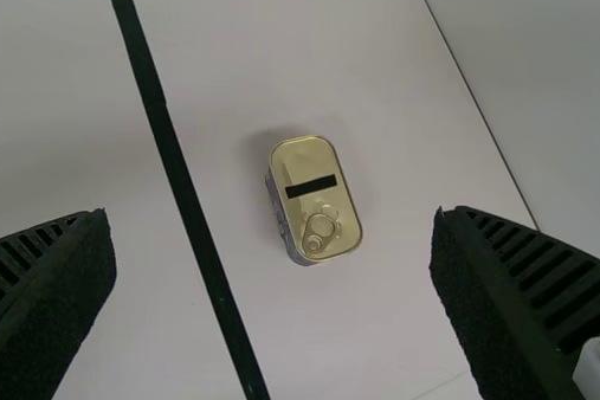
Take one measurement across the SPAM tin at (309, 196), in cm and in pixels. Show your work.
Real span ≈ 10.1 cm
Edge pixels: (290, 138), (330, 258)
Span in the image = √((330 - 290)² + (258 - 138)²) = 126 px
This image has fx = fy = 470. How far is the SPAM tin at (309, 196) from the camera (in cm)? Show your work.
Depth = focal length · real span / span in the image = 470 · 10.1 / 126 = 37.7 cm
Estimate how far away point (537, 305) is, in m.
0.080
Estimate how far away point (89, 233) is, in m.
0.104
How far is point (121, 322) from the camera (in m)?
0.355
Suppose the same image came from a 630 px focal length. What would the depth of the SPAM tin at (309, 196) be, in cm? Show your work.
Depth = focal length · real span / span in the image = 630 · 10.1 / 126 = 50.5 cm
